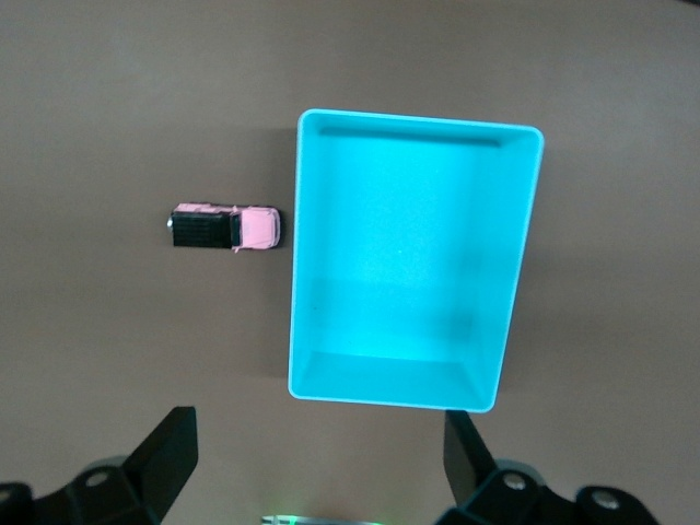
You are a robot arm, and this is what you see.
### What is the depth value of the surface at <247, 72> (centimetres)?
49.8 centimetres

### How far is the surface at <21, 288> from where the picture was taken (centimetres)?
57.3 centimetres

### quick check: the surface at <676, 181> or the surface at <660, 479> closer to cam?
the surface at <676, 181>

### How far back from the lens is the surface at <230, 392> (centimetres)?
60.6 centimetres

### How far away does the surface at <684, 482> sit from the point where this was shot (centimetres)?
62.7 centimetres

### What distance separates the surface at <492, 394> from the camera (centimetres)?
47.8 centimetres

